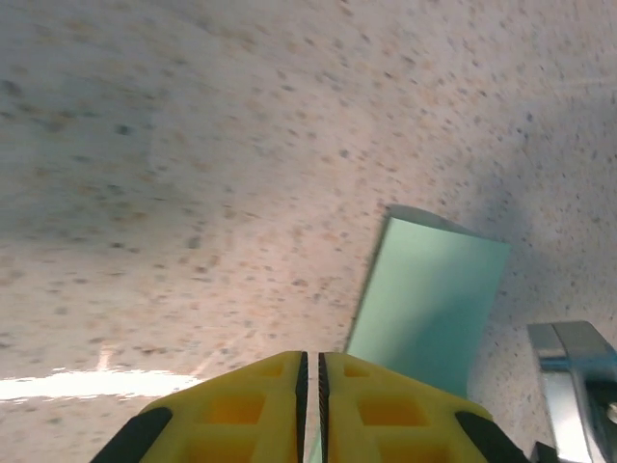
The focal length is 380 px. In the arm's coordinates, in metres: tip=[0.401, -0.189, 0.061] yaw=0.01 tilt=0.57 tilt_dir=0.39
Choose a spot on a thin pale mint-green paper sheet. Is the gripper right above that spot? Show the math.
Thin pale mint-green paper sheet: pixel (434, 279)
Where the gripper would land: (243, 295)
Error right in the picture ≈ 0.095 m
Error up in the picture ≈ -0.013 m, ignoring height (the point only appears above the landing spot because of the viewpoint)
Picture right, in the arm's axes = (cos(yaw), sin(yaw)) = (cos(0.01), sin(0.01)) = (1.000, 0.010)
Picture up, in the arm's axes = (-sin(yaw), cos(yaw)) = (-0.010, 1.000)
Move = error right × picture right + error up × picture up = 0.095 × (1.000, 0.010) + (-0.013) × (-0.010, 1.000) = (0.095, -0.012) m
Goal = tip + move = (0.401, -0.189) + (0.095, -0.012) = (0.496, -0.201) m
Length of the move = √(0.095² + (-0.012)²) = 0.096 m
Lined up (within 0.02 m)? 0.096 ≥ 0.02, so no
